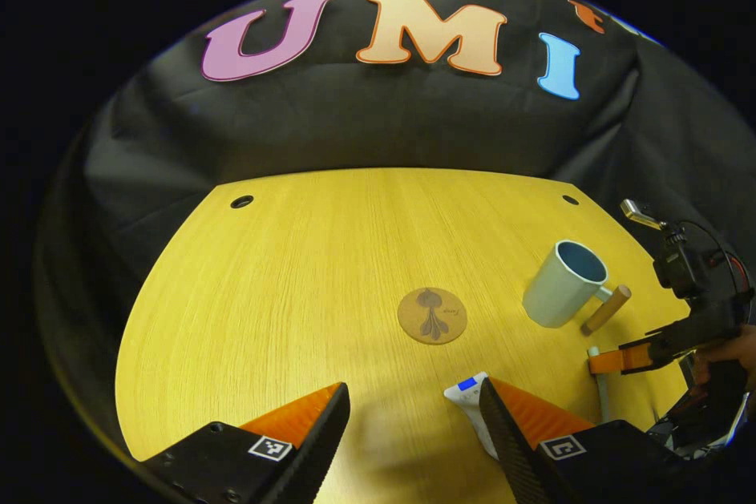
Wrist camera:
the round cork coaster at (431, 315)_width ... 73 millimetres
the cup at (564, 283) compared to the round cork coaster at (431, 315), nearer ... the cup
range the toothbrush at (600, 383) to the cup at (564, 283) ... 138 millimetres
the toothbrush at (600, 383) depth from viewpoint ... 203 millimetres
